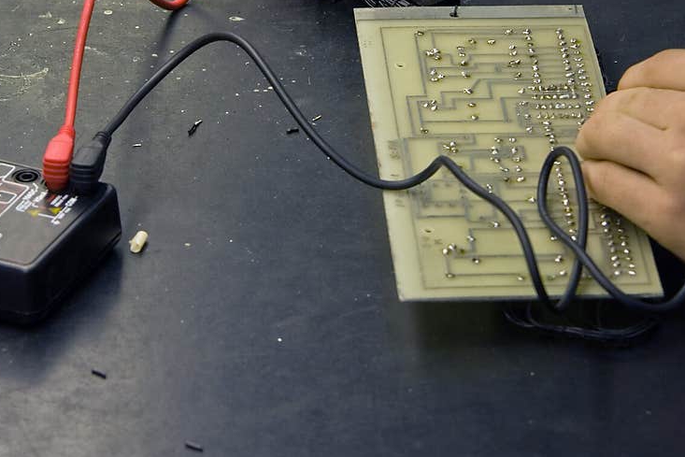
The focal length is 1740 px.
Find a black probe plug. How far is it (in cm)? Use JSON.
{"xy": [89, 164], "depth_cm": 86.1}
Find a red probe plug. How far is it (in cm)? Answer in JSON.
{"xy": [58, 159], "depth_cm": 85.8}
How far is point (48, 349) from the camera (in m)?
0.83
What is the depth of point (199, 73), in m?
0.97
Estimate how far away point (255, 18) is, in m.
1.01
